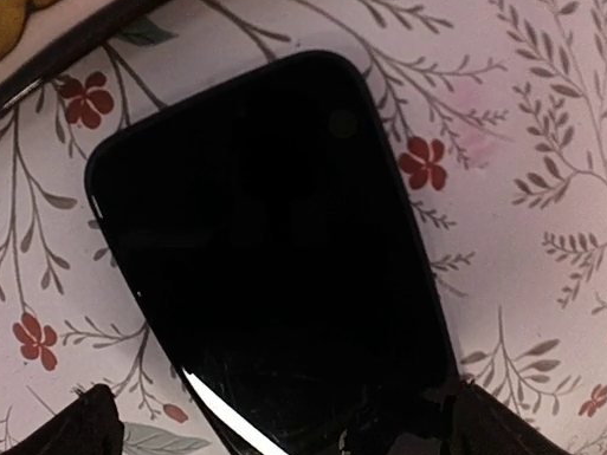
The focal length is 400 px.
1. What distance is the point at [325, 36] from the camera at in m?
roughly 0.092 metres
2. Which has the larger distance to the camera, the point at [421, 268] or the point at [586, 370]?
the point at [586, 370]
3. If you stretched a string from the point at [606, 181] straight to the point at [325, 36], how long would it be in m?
roughly 0.100 metres
